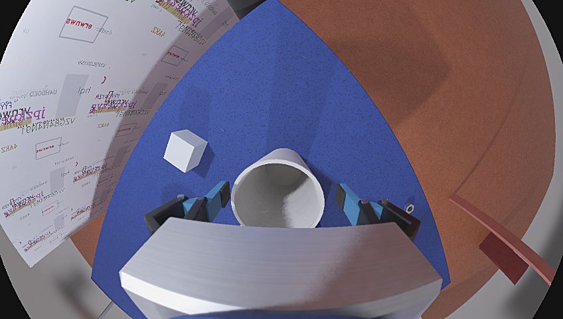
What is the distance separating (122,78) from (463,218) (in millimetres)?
2332

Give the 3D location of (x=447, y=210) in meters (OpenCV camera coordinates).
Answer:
(1.288, 0.395, 0.990)

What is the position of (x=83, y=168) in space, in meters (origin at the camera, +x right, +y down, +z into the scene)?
(-0.851, 0.038, 0.463)

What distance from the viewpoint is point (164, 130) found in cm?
25.6

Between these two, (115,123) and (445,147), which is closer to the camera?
(115,123)

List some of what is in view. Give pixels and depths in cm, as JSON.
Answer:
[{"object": "cup", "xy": [277, 193], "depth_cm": 24.0}, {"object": "block", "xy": [184, 149], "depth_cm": 21.9}, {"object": "nut", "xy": [407, 207], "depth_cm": 25.2}]

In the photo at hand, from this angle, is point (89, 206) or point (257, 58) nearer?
point (257, 58)

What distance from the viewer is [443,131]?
86.0 centimetres

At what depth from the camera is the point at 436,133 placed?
0.87 m

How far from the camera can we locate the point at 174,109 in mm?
247

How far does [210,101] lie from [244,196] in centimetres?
14.9

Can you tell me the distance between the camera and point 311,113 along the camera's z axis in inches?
9.34

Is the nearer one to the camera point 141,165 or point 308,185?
point 308,185

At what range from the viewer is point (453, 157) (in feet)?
2.92

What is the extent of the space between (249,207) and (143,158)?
0.24 m

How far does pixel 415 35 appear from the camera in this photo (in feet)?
2.40

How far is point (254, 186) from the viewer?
208 mm

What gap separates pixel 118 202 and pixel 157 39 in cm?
47.2
